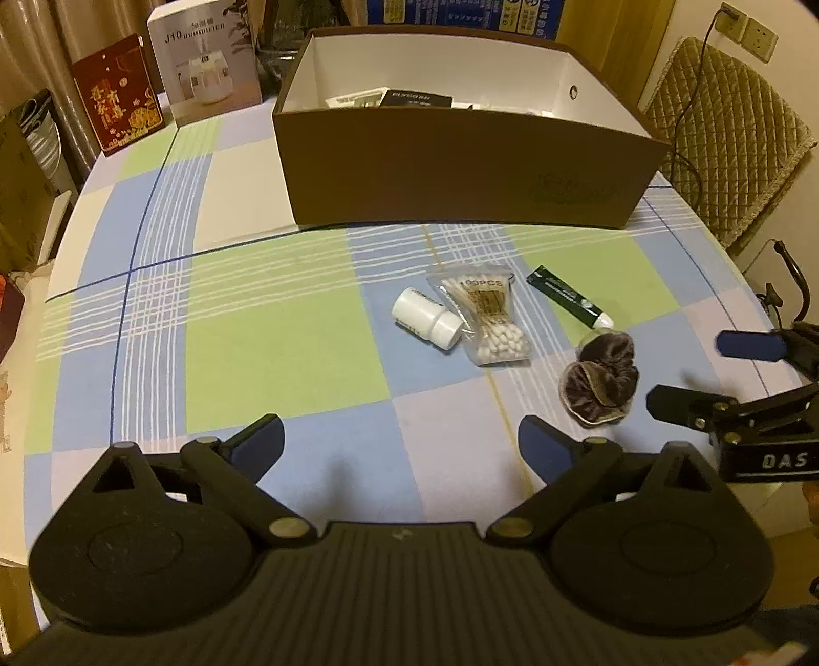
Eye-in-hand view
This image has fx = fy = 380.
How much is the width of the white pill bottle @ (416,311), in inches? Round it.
Around 1 inch, I'd say.
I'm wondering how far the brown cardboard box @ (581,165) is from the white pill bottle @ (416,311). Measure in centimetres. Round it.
Just about 19 centimetres.
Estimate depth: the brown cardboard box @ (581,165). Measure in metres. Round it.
0.28 metres, roughly.
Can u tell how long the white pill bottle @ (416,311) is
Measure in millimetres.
49 millimetres end to end.
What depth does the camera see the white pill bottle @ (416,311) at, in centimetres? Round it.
26 centimetres.
